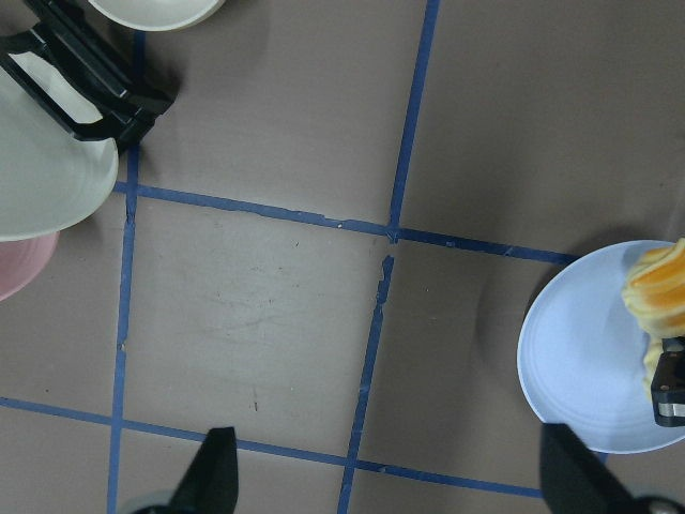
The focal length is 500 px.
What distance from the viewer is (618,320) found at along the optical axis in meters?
0.463

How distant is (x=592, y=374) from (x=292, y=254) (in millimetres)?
306

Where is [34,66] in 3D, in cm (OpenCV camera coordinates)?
(-26.4, -15.8, 41.6)

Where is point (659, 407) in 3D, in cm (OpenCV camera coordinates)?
(23.0, 11.3, 37.2)

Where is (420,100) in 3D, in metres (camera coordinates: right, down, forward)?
(0.058, -0.131, 0.421)

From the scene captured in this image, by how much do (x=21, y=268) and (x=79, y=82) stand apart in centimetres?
15.6

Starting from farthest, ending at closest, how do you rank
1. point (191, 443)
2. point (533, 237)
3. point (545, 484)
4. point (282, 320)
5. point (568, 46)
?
point (191, 443), point (282, 320), point (533, 237), point (568, 46), point (545, 484)

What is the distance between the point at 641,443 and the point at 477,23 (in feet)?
1.364

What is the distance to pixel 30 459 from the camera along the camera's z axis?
0.533 meters

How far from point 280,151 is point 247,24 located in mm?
106

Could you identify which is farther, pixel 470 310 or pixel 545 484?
pixel 470 310

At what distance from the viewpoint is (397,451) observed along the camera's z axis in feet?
1.680

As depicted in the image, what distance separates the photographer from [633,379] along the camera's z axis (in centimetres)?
47.6

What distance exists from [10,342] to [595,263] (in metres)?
0.567

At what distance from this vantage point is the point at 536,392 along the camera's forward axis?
18.62 inches

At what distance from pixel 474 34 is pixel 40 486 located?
630mm

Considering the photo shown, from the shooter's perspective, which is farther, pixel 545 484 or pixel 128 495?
pixel 128 495

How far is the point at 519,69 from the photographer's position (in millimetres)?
411

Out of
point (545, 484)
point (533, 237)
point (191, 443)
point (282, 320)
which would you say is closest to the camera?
point (545, 484)

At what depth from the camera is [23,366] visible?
1.657 ft

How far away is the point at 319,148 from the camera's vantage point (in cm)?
43.6

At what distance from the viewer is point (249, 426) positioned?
510mm

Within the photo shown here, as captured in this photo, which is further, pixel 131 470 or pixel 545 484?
pixel 131 470
